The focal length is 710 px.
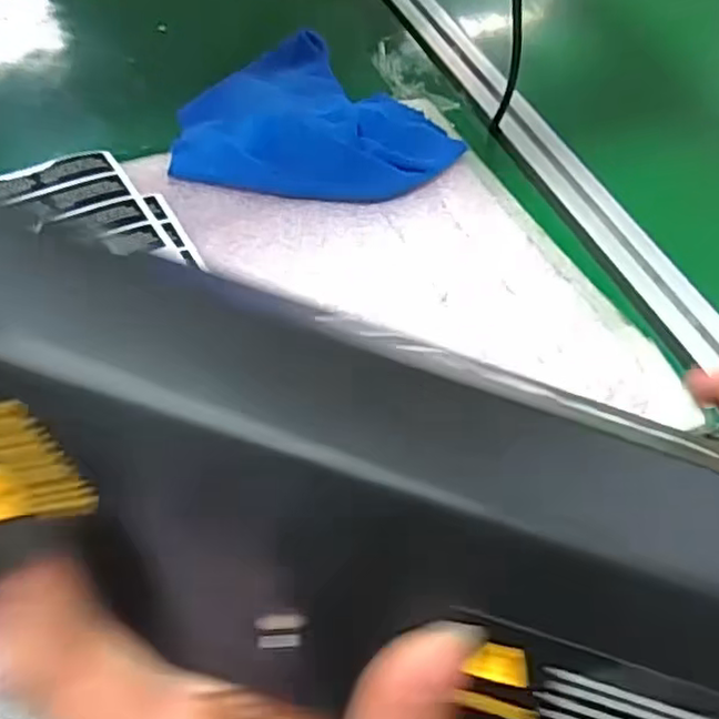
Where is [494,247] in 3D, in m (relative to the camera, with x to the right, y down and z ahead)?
(0.093, -0.077, 0.486)

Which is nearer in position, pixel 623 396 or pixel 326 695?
pixel 326 695

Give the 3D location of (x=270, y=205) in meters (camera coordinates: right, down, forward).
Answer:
(-0.063, -0.108, 0.496)

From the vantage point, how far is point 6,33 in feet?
1.96

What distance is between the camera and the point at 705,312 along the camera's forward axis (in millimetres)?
484

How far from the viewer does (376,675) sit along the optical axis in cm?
13.9

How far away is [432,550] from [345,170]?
1.298 feet

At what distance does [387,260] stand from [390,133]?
0.11 metres

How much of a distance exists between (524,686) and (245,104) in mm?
473

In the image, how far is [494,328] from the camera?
0.45 m

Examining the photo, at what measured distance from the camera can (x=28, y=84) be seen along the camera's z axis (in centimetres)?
56.3

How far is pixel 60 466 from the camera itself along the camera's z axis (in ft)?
0.33

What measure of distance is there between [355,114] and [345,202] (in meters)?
0.08

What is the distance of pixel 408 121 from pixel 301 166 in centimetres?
9.8

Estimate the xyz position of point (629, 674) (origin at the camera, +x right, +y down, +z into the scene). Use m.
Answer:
(0.057, 0.066, 0.149)

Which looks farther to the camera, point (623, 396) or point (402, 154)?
point (402, 154)

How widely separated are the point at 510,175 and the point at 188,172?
0.807 ft

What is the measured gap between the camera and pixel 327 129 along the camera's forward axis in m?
0.51

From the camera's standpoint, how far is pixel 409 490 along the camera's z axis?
0.462ft

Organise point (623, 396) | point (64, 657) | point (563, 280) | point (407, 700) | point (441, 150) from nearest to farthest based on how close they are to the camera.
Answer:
point (64, 657)
point (407, 700)
point (623, 396)
point (563, 280)
point (441, 150)

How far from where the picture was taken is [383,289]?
1.518 feet

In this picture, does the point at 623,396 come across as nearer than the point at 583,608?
No

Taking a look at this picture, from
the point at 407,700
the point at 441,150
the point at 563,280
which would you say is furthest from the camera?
the point at 441,150
